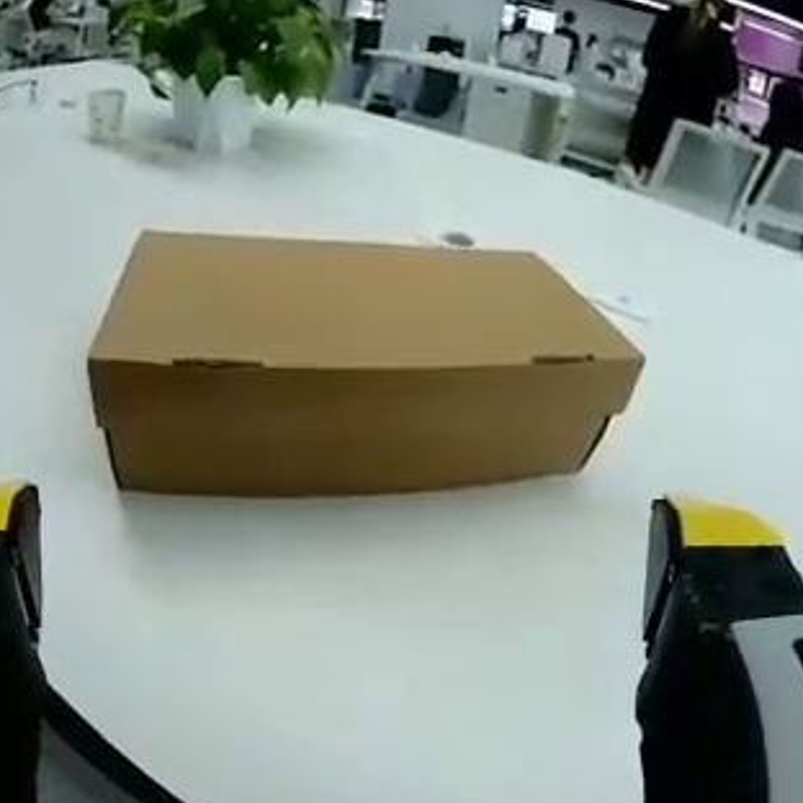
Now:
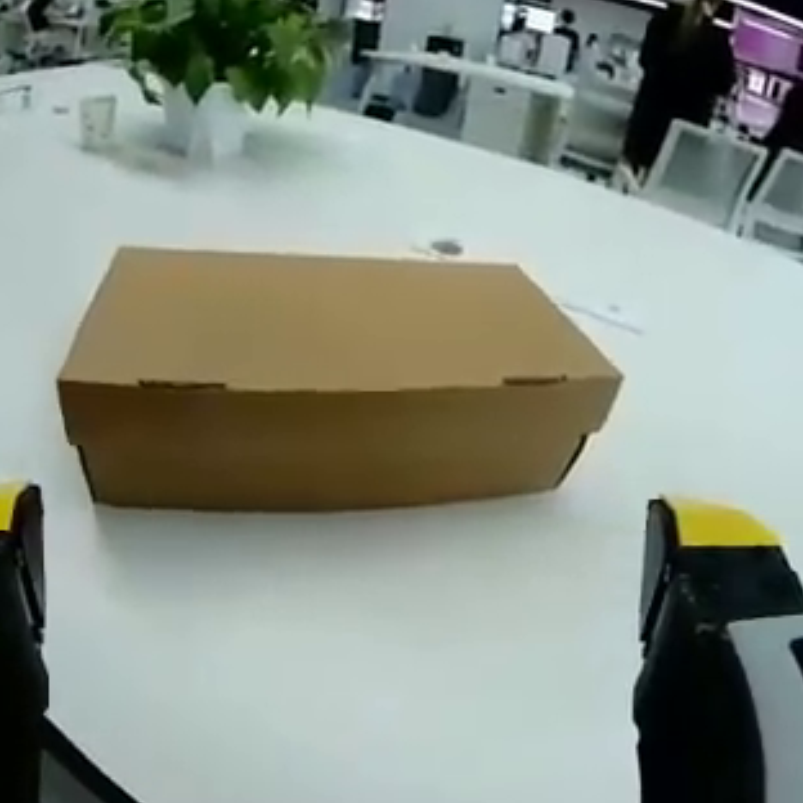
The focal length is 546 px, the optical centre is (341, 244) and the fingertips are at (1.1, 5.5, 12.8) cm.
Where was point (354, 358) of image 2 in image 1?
[382, 338]
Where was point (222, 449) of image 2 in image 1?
[250, 429]
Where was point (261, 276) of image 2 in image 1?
[284, 260]
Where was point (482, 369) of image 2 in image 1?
[510, 348]
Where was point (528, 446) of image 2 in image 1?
[553, 427]
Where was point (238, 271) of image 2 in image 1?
[260, 255]
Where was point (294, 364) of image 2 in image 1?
[322, 343]
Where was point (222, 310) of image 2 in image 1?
[249, 291]
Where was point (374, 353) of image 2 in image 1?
[402, 333]
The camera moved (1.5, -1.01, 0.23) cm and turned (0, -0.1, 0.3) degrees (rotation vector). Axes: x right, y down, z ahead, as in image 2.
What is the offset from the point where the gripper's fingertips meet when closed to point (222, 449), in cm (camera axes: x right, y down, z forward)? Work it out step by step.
Match in image 1: (250, 429)
Lens distortion: too large to triangulate
Depth by eye ≈ 24.9 cm
Right of the camera ≈ -5.8 cm
Down from the camera ≈ 10.0 cm
From the fingertips = (right, down, depth) - fingertips = (-5.8, 10.0, 24.9) - (1.1, 5.5, 12.8) = (-6.9, 4.5, 12.1) cm
Between the fingers? no
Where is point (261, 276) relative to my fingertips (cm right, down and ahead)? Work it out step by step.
Match in image 1: (284, 260)
Lens distortion: small
With the camera's turn undone = (284, 260) rotated by (0, 0.1, -0.3) degrees = (285, 260)
Shift in x = 285 - 261 = 24 px
Pixels from centre = 285 - 341 = -56 px
Depth = (focal length × move right - pixels from centre × move ahead) / shift = (546 × 1.5 - (-56) × 0.23) / 24 = (819 - (-12.88)) / 24 = 831.88 / 24 = 34.7 cm
Right of the camera = (x - centre x) × depth / focal length = (261 - 341) × 34.7 / 546 = -5.1 cm
Down from the camera = (y - centre y) × depth / focal length = (276 - 244) × 34.7 / 546 = 2.0 cm
From the fingertips = (right, down, depth) - fingertips = (-5.1, 2.0, 34.7) - (1.1, 5.5, 12.8) = (-6.2, -3.5, 21.9) cm
Between the fingers? no
